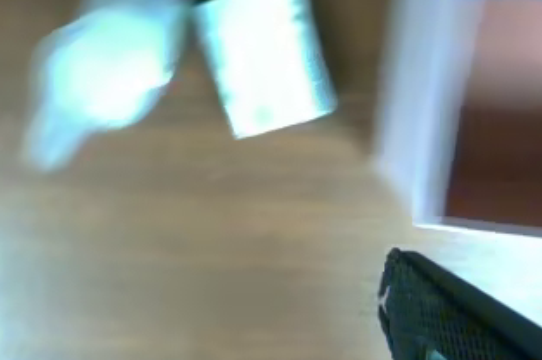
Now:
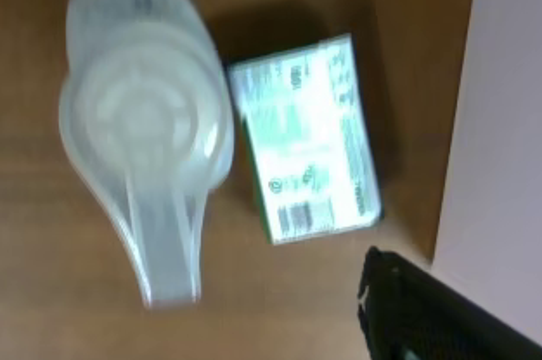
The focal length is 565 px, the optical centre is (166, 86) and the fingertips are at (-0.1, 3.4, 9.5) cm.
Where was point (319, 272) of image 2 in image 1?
[279, 161]
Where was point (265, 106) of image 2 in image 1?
[226, 33]
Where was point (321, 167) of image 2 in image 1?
[278, 78]
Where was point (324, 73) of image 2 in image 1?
[279, 0]
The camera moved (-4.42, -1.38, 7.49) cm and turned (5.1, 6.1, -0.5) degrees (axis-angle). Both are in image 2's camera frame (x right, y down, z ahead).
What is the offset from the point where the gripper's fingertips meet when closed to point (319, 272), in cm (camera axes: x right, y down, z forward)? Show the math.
In image 1: (279, 161)
Lens distortion: small
Corrected for the turn = (279, 161) rotated by (-5.1, -6.1, 0.5) degrees = (218, 212)
Parallax in x = 218 - 319 = -101 px
Pixels from centre = 218 - 166 = 52 px
Depth = (focal length · move right - pixels from centre · move ahead) / parallax = (565 · (-4.42) - 52 · 7.49) / (-101) = (-2497.3 - 389.48) / (-101) = -2886.78 / (-101) = 28.6 cm
Right of the camera = (x - centre x) · depth / focal length = (319 - 166) · 28.6 / 565 = 7.7 cm
Down from the camera = (y - centre y) · depth / focal length = (272 - 86) · 28.6 / 565 = 9.4 cm
Offset = (right, down, depth) - fingertips = (7.7, 9.4, 28.6) - (-0.1, 3.4, 9.5) = (7.8, 6.0, 19.1) cm
Is that point where the fingertips would close? no
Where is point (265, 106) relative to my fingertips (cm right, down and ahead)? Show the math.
In image 1: (226, 33)
Lens distortion: small
Corrected for the turn = (226, 33) rotated by (-5.1, -6.1, 0.5) degrees = (166, 84)
Parallax in x = 166 - 265 = -99 px
Pixels from centre = 166 - 166 = 0 px
Depth = (focal length · move right - pixels from centre · move ahead) / parallax = (565 · (-4.42) - 0 · 7.49) / (-99) = (-2497.3 - 0) / (-99) = -2497.3 / (-99) = 25.2 cm
Right of the camera = (x - centre x) · depth / focal length = (265 - 166) · 25.2 / 565 = 4.4 cm
Down from the camera = (y - centre y) · depth / focal length = (106 - 86) · 25.2 / 565 = 0.9 cm
Offset = (right, down, depth) - fingertips = (4.4, 0.9, 25.2) - (-0.1, 3.4, 9.5) = (4.5, -2.5, 15.7) cm
Is that point where the fingertips would close? no
